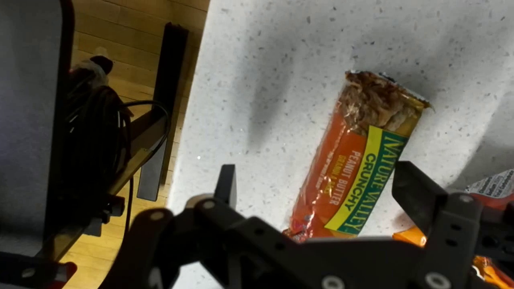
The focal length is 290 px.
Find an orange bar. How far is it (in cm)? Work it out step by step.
Pixel: (349, 160)
Opposite edges: (317, 148), (389, 176)
Span in pixels = √((389 - 317)² + (176 - 148)²) = 77 px
Real span ≈ 4.3 cm
Depth = focal length × real span / span in pixels = 290 × 4.3 / 77 = 16.2 cm
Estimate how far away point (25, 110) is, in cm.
21.4
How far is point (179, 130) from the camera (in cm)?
109.2
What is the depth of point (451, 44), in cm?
17.3
